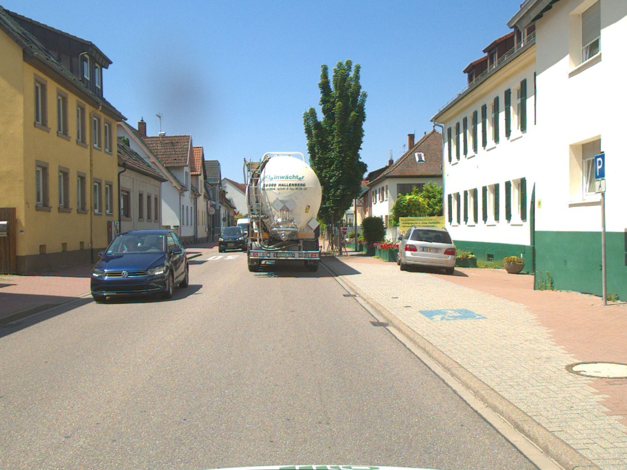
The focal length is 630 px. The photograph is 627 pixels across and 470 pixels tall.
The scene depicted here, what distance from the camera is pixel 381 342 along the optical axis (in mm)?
8768

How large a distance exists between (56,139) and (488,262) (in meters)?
18.0

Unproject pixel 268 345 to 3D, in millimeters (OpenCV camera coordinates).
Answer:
(-610, 1417, 8482)

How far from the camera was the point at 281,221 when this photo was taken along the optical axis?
19883mm

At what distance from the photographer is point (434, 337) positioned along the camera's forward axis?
350 inches

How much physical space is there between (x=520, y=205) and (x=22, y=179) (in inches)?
730

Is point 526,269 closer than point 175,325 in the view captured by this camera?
No

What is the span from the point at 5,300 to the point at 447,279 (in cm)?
1119

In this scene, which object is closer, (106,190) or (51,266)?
(51,266)

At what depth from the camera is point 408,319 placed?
10669 millimetres

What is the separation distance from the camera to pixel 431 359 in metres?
7.72

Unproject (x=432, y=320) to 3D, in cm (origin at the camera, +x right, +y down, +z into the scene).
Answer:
(197, 135, 1051)

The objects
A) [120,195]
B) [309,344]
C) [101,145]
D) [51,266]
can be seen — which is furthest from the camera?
[120,195]

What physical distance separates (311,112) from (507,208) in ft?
34.6

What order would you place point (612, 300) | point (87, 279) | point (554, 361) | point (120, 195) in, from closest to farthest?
1. point (554, 361)
2. point (612, 300)
3. point (87, 279)
4. point (120, 195)

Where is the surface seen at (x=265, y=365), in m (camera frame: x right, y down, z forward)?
(-0.55, 1.42, 7.23)

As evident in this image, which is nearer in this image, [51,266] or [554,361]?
[554,361]

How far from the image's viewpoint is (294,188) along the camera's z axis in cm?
1990

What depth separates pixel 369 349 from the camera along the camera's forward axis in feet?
27.4

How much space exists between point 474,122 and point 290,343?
81.4 ft

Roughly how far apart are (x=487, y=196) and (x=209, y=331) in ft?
73.4

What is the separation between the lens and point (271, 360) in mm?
7472

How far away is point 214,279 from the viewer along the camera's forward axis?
64.3 ft
